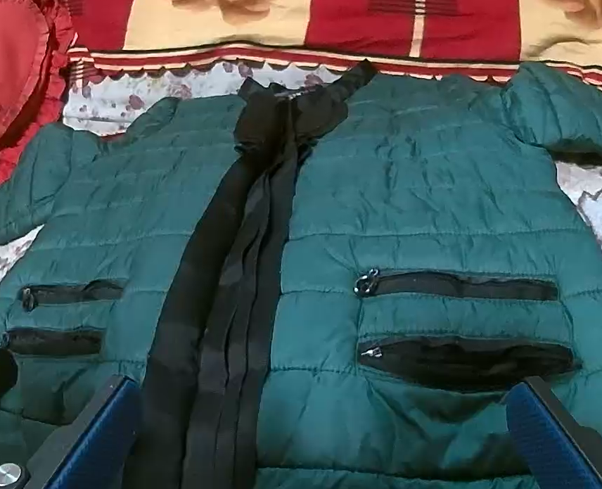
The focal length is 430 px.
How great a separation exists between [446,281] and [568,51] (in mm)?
453

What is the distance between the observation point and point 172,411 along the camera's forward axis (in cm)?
20.4

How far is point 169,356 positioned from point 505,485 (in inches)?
7.08

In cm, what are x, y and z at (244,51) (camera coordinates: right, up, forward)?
(-7.7, 25.8, 53.6)

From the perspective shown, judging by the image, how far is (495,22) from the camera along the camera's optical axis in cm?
47.3

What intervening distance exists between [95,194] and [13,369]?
0.24m

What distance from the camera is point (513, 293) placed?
21.7 cm

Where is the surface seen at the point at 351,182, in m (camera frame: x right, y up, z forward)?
(0.037, 0.045, 0.311)

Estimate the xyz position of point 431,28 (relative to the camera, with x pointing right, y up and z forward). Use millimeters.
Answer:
(166, 281, 494)

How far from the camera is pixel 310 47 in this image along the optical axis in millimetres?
524

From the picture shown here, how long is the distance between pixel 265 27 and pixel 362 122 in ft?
0.76

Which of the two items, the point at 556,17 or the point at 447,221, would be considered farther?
the point at 556,17

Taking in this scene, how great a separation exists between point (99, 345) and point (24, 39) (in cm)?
60.4

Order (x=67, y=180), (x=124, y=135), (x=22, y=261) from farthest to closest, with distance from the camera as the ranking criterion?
(x=124, y=135)
(x=67, y=180)
(x=22, y=261)

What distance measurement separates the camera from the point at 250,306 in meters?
0.24

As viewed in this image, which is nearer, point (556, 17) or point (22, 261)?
point (22, 261)

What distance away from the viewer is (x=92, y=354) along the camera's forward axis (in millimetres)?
234

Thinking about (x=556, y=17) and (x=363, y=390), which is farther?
(x=556, y=17)

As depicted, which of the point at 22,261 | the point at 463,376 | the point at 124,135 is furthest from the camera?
the point at 124,135

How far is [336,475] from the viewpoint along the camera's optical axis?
0.566 feet

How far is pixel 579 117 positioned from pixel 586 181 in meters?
0.06

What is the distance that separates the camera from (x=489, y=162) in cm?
30.3

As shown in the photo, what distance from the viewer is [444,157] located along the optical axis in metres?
0.32
